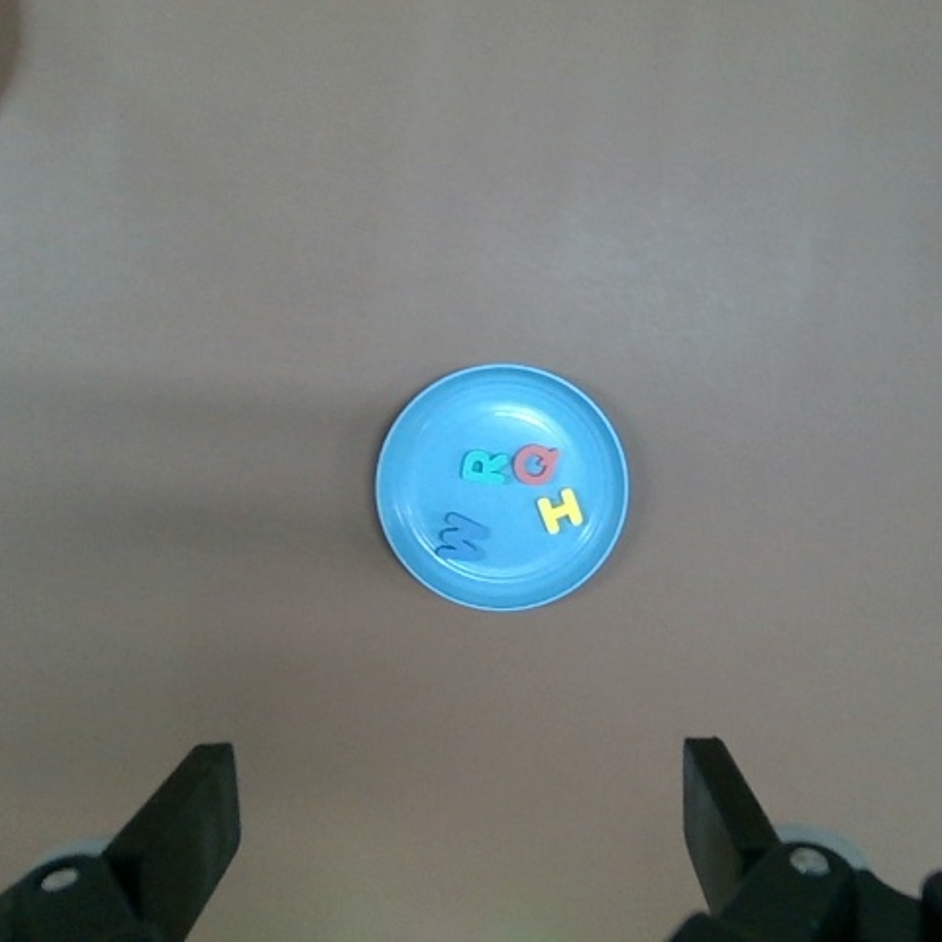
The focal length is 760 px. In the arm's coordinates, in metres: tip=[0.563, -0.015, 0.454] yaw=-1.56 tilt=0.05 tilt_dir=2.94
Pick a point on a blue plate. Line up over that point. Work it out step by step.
Blue plate: pixel (501, 466)
Where the gripper would land: (499, 454)
Error right in the picture ≈ 0.001 m
Error up in the picture ≈ -0.009 m
Picture right, in the arm's axes = (cos(yaw), sin(yaw)) = (cos(-1.56), sin(-1.56)) = (0.011, -1.000)
Picture up, in the arm's axes = (-sin(yaw), cos(yaw)) = (1.000, 0.011)
Move = error right × picture right + error up × picture up = 0.001 × (0.011, -1.000) + (-0.009) × (1.000, 0.011) = (-0.009, -0.001) m
New position = tip + move = (0.563, -0.015) + (-0.009, -0.001) = (0.554, -0.016) m
Length of the move = √((-0.009)² + (-0.001)²) = 0.009 m
Lined up already (within 0.02 m)? 0.009 < 0.02, so yes
